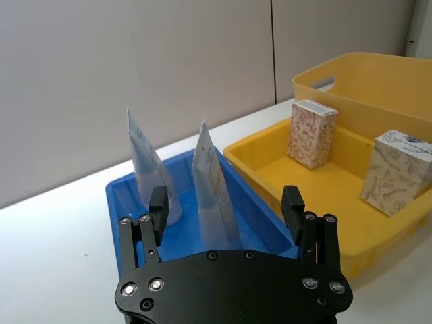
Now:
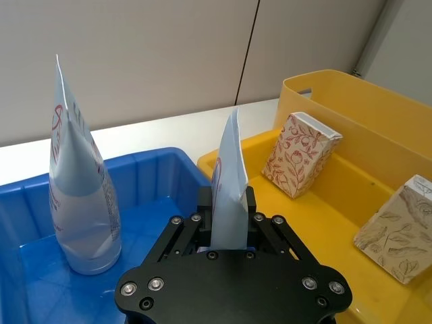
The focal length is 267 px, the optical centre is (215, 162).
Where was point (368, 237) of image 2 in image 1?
[367, 188]
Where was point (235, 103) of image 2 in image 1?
[276, 102]
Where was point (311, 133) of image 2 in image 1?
[309, 114]
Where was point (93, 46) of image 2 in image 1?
[154, 92]
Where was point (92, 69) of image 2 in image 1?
[157, 106]
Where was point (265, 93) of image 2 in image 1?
hidden
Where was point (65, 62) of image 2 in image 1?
[141, 106]
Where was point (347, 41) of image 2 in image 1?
[383, 13]
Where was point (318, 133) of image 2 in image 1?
[314, 113]
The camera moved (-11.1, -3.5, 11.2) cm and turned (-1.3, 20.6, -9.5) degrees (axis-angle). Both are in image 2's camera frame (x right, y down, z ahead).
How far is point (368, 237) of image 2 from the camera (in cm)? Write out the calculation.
In image 1: (367, 188)
Lens distortion: small
Corrected for the turn = (367, 188) rotated by (1.3, -20.6, 9.5) degrees = (253, 194)
Parallax in x = 253 - 368 = -115 px
Pixels from centre = 253 - 215 = 38 px
Depth = (focal length × move right - pixels from centre × move ahead) / parallax = (267 × (-11.1) - 38 × 11.2) / (-115) = (-2963.7 - 425.6) / (-115) = -3389.3 / (-115) = 29.5 cm
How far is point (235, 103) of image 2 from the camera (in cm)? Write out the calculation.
In image 1: (276, 102)
Lens distortion: small
Corrected for the turn = (276, 102) rotated by (1.3, -20.6, 9.5) degrees = (189, 100)
Parallax in x = 189 - 235 = -46 px
Pixels from centre = 189 - 215 = -26 px
Depth = (focal length × move right - pixels from centre × move ahead) / parallax = (267 × (-11.1) - (-26) × 11.2) / (-46) = (-2963.7 - (-291.2)) / (-46) = -2672.5 / (-46) = 58.1 cm
